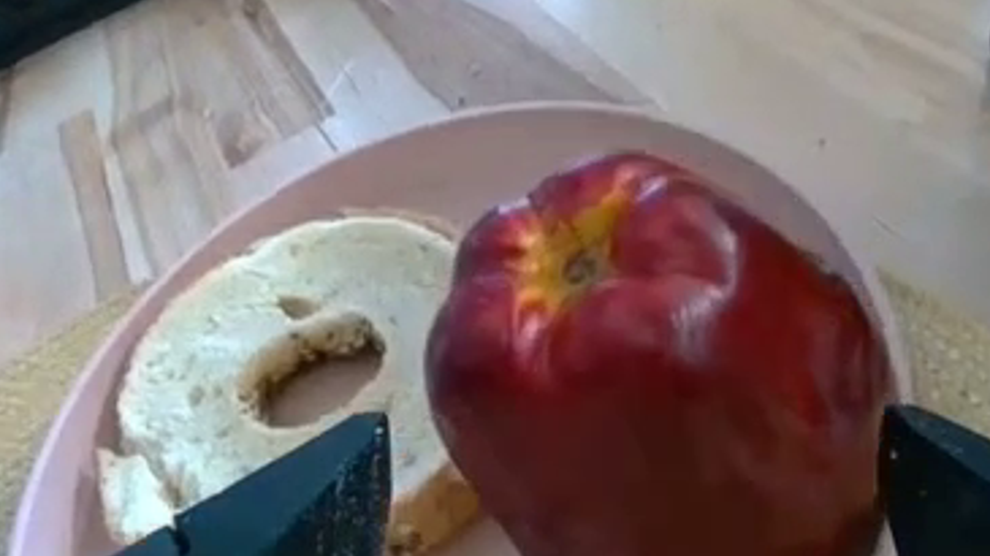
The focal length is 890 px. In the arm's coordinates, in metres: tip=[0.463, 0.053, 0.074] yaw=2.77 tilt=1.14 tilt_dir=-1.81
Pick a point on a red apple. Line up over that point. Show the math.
Red apple: pixel (660, 375)
Spot straight below the gripper: (665, 511)
Error right in the picture ≈ 0.004 m
Error up in the picture ≈ 0.010 m
Picture right, in the arm's axes = (cos(yaw), sin(yaw)) = (cos(2.77), sin(2.77)) = (-0.932, 0.363)
Picture up, in the arm's axes = (-sin(yaw), cos(yaw)) = (-0.363, -0.932)
Move = error right × picture right + error up × picture up = 0.004 × (-0.932, 0.363) + 0.010 × (-0.363, -0.932) = (-0.007, -0.008) m
Goal = tip + move = (0.463, 0.053) + (-0.007, -0.008) = (0.456, 0.045) m
Distance to move = √((-0.007)² + (-0.008)²) = 0.011 m
Already lined up (within 0.02 m)? 0.011 < 0.02, so yes
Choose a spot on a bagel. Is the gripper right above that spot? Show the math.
Bagel: pixel (334, 286)
Spot straight below the gripper: (665, 511)
Error right in the picture ≈ -0.083 m
Error up in the picture ≈ 0.095 m
Picture right, in the arm's axes = (cos(yaw), sin(yaw)) = (cos(2.77), sin(2.77)) = (-0.932, 0.363)
Picture up, in the arm's axes = (-sin(yaw), cos(yaw)) = (-0.363, -0.932)
Move = error right × picture right + error up × picture up = -0.083 × (-0.932, 0.363) + 0.095 × (-0.363, -0.932) = (0.043, -0.119) m
Goal = tip + move = (0.463, 0.053) + (0.043, -0.119) = (0.506, -0.066) m
Distance to move = √(0.043² + (-0.119)²) = 0.127 m
Lined up (within 0.02 m)? 0.127 ≥ 0.02, so no
